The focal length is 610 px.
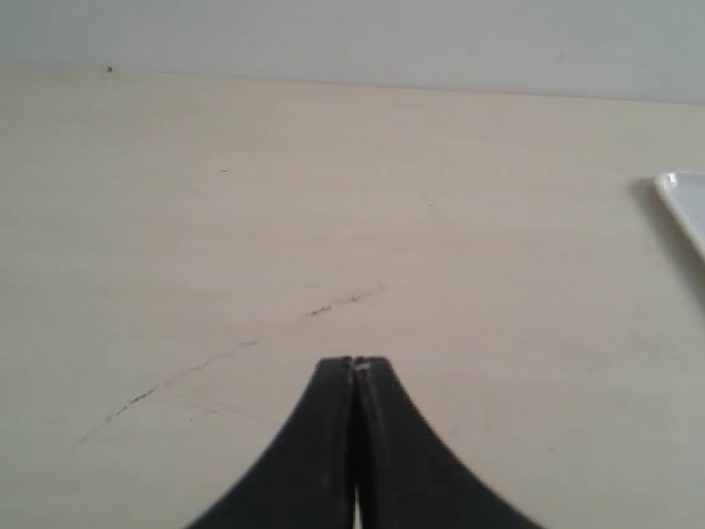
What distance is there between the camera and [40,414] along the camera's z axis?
1.001 ft

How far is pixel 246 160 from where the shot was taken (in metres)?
0.507

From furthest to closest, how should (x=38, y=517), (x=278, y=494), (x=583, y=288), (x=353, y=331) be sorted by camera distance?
(x=583, y=288), (x=353, y=331), (x=38, y=517), (x=278, y=494)

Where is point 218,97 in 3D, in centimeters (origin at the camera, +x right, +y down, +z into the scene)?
(-13.1, -16.4, 59.7)

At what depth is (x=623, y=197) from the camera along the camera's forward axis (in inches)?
19.77

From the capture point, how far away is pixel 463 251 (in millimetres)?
432

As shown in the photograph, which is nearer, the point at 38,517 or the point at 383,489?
the point at 383,489

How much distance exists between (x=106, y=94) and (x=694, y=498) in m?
0.560

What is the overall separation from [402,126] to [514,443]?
0.344 meters

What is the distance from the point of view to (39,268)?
1.268ft

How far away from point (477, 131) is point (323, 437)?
1.728 feet

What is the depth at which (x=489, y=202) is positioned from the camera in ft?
1.583

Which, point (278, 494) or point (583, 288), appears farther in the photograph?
point (583, 288)

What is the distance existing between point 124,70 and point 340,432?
24.84 inches

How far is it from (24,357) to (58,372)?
0.076ft

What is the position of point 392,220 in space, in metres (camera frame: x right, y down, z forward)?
(0.030, -0.033, 0.455)

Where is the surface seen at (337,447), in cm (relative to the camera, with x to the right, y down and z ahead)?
(-0.2, 2.5, 8.5)

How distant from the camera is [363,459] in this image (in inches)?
3.73

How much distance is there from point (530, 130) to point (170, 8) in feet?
1.207

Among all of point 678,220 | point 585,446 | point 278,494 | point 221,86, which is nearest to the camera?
point 278,494

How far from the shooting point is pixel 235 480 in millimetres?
286

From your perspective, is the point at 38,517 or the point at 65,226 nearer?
the point at 38,517

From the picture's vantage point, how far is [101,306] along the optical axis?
365 mm
